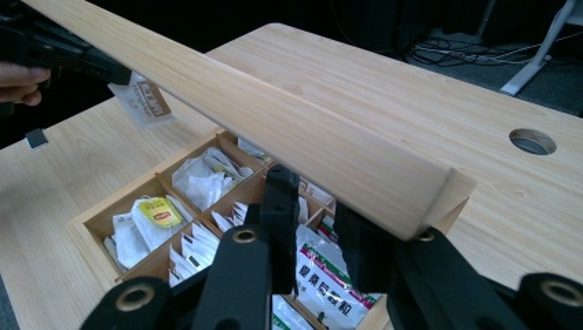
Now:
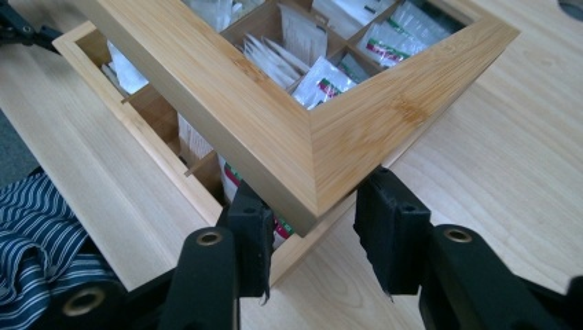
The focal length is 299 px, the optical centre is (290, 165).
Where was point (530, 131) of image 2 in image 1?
[525, 264]
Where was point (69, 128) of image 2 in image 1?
[65, 298]
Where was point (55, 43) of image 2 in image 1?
[66, 226]
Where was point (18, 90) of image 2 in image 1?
[25, 261]
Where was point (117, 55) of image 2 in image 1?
[120, 229]
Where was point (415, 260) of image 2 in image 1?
on the gripper
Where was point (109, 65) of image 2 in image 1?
[111, 237]
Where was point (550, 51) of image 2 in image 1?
[518, 182]
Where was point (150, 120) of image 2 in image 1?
hidden
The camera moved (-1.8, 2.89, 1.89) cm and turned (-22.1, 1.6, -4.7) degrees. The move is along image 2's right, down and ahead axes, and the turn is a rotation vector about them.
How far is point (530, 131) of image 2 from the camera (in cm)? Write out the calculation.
Same point in image 1: (525, 264)
Lens distortion: small
Corrected for the turn = (525, 264) rotated by (22.1, -1.6, 4.7) degrees = (495, 162)
Disparity in x = 495 − 530 = -35 px
Pixels from centre = 495 − 290 = 205 px
Depth = (focal length × move right − pixels from centre × move ahead) ÷ disparity = (299 × (-1.8) − 205 × 1.89) ÷ (-35) = (-538.2 − 387.45) ÷ (-35) = -925.65 ÷ (-35) = 26.4 cm
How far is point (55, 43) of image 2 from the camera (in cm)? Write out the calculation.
Same point in image 1: (66, 226)
Lens distortion: small
Corrected for the turn = (66, 226) rotated by (22.1, -1.6, 4.7) degrees = (51, 90)
Disparity in y = 90 − 43 = 47 px
Pixels from centre = 90 − 165 = -75 px
Depth = (focal length × move down − pixels from centre × move ahead) ÷ disparity = (299 × 2.89 − (-75) × 1.89) ÷ 47 = (864.11 − (-141.75)) ÷ 47 = 1005.86 ÷ 47 = 21.4 cm
